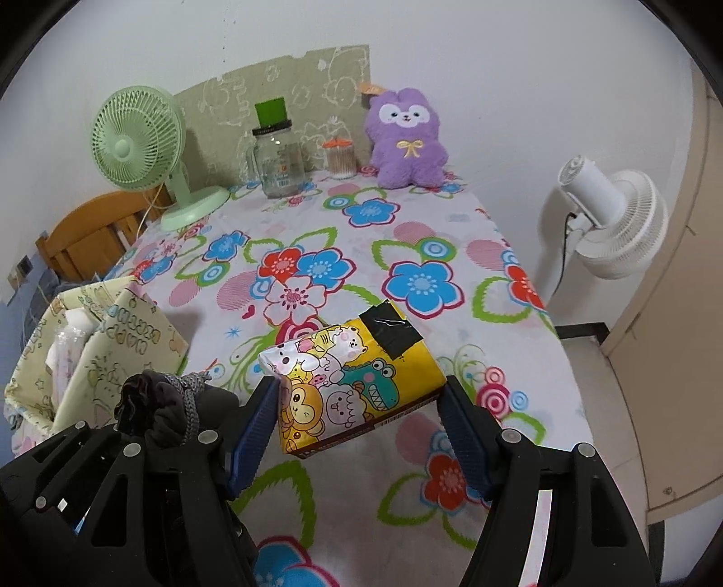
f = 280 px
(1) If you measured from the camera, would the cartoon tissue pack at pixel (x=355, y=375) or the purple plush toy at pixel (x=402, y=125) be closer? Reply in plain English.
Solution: Comparing the cartoon tissue pack at pixel (x=355, y=375) and the purple plush toy at pixel (x=402, y=125), the smaller distance from the camera belongs to the cartoon tissue pack.
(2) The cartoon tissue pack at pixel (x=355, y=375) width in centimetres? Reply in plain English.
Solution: The cartoon tissue pack at pixel (x=355, y=375) has a width of 6.7 cm.
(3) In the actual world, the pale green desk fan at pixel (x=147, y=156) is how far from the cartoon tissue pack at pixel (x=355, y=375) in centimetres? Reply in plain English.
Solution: The distance of the pale green desk fan at pixel (x=147, y=156) from the cartoon tissue pack at pixel (x=355, y=375) is about 50.1 cm.
